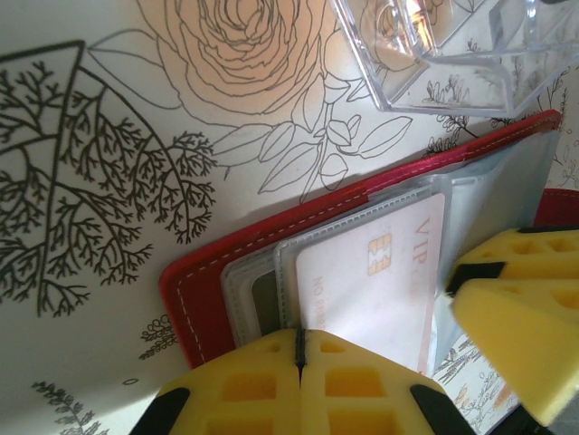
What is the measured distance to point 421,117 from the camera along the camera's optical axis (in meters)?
0.101

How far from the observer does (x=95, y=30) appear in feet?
0.173

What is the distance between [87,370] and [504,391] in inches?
13.29

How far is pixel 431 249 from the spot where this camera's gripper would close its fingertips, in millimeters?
52

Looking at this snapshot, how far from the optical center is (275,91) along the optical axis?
0.239 ft

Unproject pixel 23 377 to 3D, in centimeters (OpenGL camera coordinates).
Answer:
(-5.2, -3.0, -6.7)

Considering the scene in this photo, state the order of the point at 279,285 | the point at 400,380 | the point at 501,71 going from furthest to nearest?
the point at 501,71
the point at 279,285
the point at 400,380

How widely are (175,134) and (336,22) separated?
0.137 ft

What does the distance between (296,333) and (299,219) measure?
2.8 centimetres

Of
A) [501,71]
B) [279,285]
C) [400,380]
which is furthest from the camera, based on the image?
[501,71]

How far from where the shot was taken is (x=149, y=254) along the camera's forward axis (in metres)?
0.072

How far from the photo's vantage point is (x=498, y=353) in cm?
10.6

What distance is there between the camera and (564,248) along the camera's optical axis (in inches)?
4.93

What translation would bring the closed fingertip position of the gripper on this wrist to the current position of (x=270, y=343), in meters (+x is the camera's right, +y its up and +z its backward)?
(-0.007, 0.005, 0.012)

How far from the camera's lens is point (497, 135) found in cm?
12.4

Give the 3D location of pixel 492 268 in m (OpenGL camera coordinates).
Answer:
(0.070, -0.018, -0.122)

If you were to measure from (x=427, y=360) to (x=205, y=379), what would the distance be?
0.113 m

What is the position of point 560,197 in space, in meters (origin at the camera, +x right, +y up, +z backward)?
(0.124, 0.010, -0.162)

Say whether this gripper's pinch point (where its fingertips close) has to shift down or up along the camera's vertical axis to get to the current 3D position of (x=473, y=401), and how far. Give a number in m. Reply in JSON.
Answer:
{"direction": "down", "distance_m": 0.101}

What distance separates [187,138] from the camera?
0.067 m

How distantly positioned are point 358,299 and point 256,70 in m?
0.067

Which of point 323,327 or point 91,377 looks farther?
point 323,327

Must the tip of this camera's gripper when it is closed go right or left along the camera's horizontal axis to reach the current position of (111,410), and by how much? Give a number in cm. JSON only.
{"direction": "left", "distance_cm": 4.4}

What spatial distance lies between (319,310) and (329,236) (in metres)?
0.021

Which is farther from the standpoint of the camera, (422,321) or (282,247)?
(422,321)

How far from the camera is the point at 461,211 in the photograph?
0.118m

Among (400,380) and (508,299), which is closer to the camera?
(400,380)
